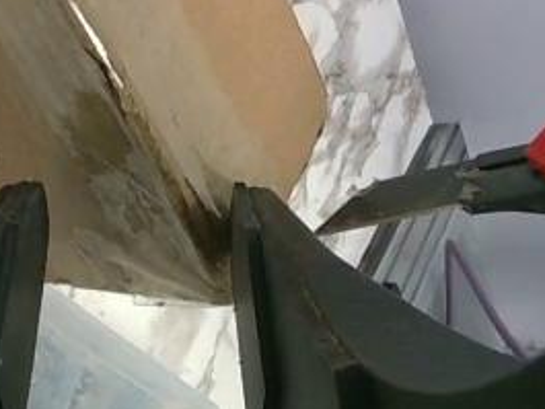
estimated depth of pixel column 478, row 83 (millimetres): 757
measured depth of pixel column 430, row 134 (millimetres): 775
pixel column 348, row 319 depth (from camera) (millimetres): 88
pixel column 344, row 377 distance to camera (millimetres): 68
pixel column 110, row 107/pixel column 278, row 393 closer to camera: pixel column 278, row 393
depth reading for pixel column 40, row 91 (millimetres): 131
